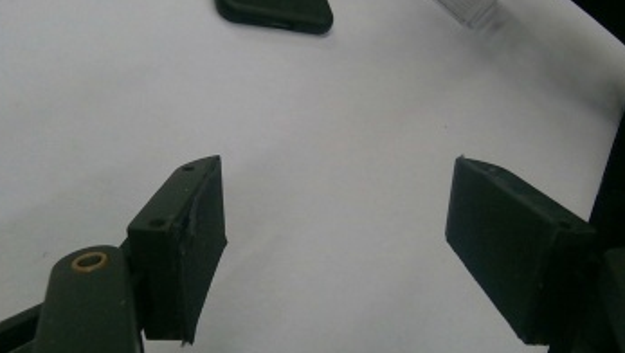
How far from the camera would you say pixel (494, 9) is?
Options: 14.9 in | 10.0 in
14.9 in
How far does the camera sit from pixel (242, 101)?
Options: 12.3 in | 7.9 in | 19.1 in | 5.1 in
7.9 in
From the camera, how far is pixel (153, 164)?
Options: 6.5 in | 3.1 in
6.5 in
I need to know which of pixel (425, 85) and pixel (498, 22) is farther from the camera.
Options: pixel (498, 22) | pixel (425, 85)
pixel (498, 22)
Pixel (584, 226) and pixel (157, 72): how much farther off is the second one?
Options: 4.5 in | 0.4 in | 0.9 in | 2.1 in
4.5 in
